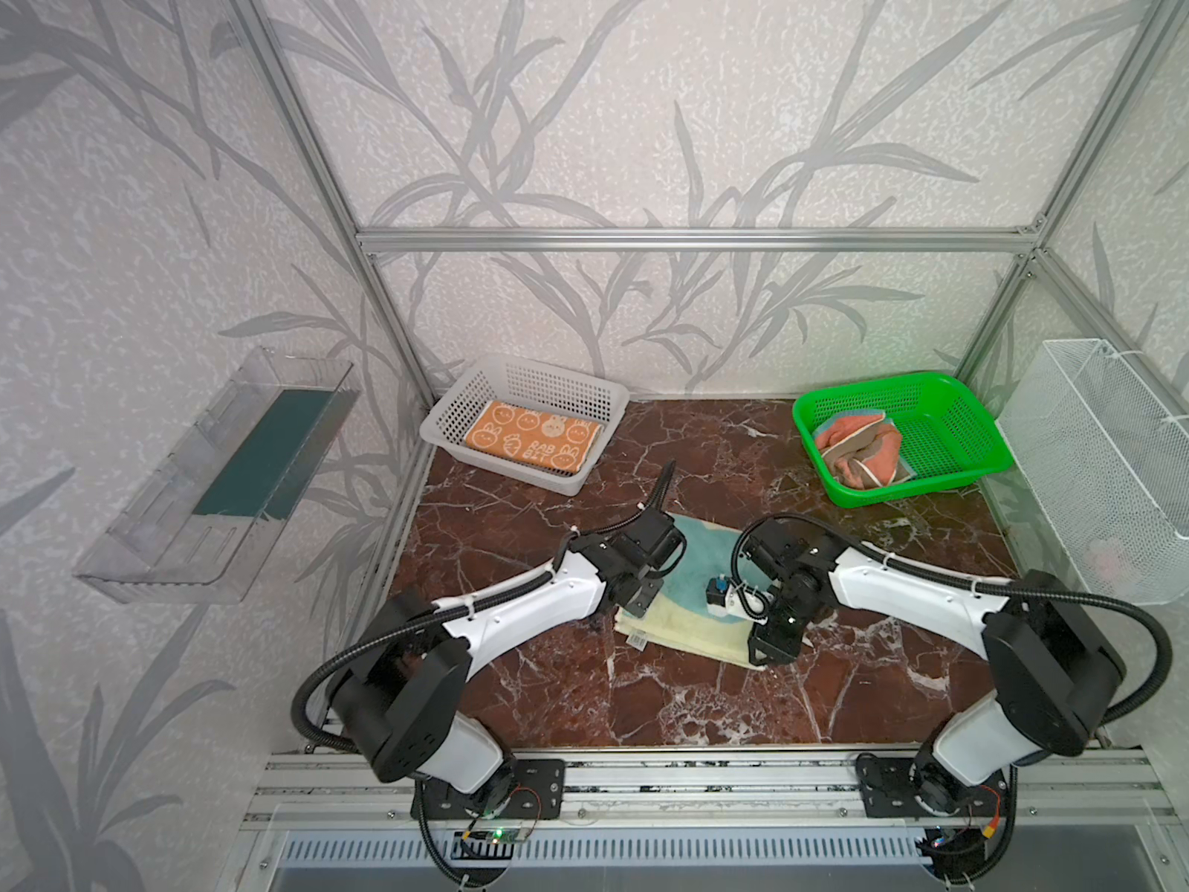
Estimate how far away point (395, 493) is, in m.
1.135
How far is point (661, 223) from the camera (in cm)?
96.7
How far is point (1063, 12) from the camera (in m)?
0.740
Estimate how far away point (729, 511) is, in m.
1.057
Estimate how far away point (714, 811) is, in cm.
74.4
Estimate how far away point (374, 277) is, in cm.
100.0
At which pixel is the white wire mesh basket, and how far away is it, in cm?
(1086, 423), 71.7 cm
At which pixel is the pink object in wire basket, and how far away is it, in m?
(1103, 556), 0.755 m
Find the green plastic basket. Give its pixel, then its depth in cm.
(950, 438), 115.9 cm
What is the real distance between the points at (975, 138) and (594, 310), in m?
0.714
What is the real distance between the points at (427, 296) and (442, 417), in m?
0.239
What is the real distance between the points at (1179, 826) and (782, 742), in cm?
52.7
